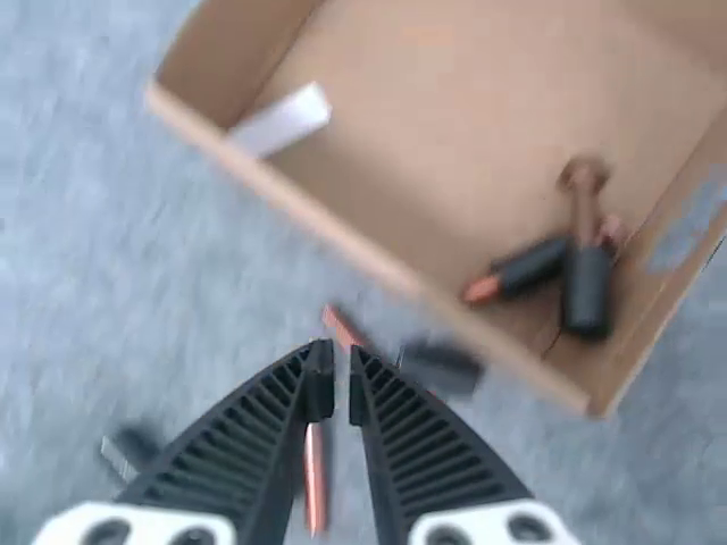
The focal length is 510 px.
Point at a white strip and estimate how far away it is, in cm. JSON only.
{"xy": [283, 120], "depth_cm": 24.3}
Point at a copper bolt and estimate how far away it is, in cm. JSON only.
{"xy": [311, 477], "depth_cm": 21.8}
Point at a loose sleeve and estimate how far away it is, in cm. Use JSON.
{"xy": [439, 367], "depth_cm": 21.6}
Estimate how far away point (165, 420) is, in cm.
23.0
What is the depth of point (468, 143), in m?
0.24
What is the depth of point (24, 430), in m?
0.23
